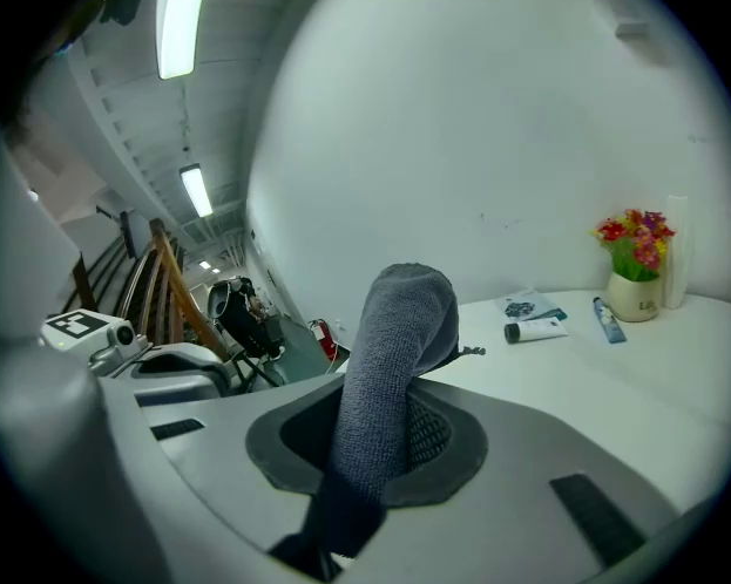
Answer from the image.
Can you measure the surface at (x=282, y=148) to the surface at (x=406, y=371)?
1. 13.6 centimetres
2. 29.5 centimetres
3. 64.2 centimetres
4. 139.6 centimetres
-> 4
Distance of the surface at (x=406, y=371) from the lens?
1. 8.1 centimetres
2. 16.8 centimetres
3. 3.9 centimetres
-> 1
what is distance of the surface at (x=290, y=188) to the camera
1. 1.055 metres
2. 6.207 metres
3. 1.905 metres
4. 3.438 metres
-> 1
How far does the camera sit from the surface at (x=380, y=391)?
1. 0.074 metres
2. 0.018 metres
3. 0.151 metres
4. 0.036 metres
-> 1
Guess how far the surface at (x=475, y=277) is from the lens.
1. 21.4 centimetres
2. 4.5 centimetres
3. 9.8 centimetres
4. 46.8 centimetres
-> 4
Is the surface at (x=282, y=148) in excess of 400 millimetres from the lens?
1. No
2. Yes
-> 2
